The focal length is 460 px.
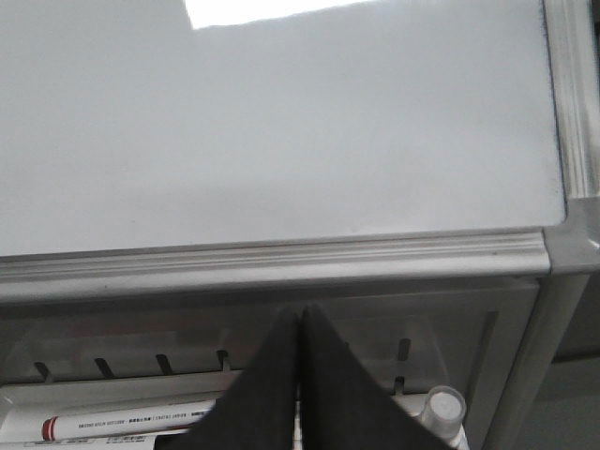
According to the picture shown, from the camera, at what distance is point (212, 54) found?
0.669 ft

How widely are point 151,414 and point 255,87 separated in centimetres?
22.0

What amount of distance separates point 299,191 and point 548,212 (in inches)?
4.15

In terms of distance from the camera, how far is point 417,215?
197mm

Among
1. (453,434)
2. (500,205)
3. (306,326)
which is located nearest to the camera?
(306,326)

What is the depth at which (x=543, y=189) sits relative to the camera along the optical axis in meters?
0.196

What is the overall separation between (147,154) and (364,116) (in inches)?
3.78

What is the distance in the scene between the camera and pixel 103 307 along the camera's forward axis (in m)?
0.207

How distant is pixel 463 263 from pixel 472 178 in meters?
0.037

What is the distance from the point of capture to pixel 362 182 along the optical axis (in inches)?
7.82

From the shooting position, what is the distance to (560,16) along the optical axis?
19.8 cm

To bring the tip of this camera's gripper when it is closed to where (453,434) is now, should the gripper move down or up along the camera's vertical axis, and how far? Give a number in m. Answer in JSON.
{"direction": "down", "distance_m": 0.071}

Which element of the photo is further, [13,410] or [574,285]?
[13,410]

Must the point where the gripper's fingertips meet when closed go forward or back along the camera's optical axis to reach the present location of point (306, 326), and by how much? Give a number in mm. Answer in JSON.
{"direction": "back", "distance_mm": 18}

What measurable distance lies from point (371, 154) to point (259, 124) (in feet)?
0.167

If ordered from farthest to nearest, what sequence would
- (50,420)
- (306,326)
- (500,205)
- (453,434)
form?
(50,420)
(453,434)
(500,205)
(306,326)

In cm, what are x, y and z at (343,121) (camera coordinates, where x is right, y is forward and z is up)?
(1.7, 20.1, 4.1)

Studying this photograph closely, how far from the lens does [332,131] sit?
20.0cm

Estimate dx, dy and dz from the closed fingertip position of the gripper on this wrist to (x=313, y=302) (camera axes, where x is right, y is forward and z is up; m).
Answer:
(0.004, 0.091, -0.008)

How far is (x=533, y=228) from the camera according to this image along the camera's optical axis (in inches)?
7.63

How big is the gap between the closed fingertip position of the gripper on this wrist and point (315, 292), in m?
0.083

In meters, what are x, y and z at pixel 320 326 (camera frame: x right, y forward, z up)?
(0.004, 0.099, -0.024)

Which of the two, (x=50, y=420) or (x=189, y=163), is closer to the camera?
(x=189, y=163)

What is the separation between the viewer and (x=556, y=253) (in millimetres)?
191

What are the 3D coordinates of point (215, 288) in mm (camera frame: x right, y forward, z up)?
(-38, 195, -31)
